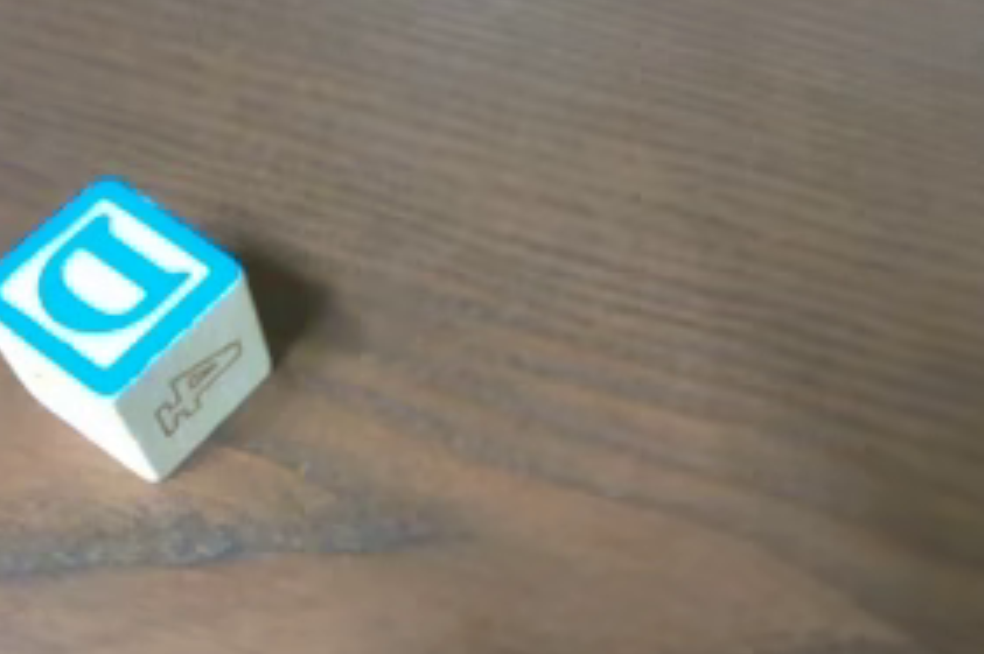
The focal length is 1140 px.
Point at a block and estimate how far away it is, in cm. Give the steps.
Pixel: (117, 313)
Endpoints: (37, 231), (225, 419)
Span in pixels = √((225 − 37)² + (419 − 231)²) = 266 px
Actual span ≈ 4.0 cm
Depth = focal length × actual span ÷ span in pixels = 1140 × 4.0 ÷ 266 = 17.1 cm
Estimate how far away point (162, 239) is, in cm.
17.1
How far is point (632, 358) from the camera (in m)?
0.21
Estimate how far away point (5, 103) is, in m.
0.21
